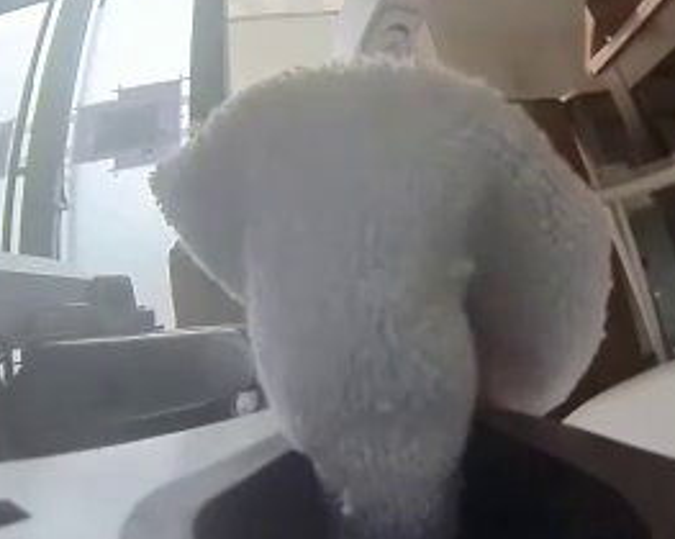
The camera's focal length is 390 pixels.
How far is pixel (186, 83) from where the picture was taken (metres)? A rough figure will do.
1.68 m
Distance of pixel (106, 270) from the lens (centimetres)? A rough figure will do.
153 cm
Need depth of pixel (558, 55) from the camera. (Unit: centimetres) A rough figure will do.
147 cm
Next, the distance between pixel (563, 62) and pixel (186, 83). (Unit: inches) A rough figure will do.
71 in
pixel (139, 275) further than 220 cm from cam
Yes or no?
no
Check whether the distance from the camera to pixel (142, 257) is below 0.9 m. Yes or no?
no
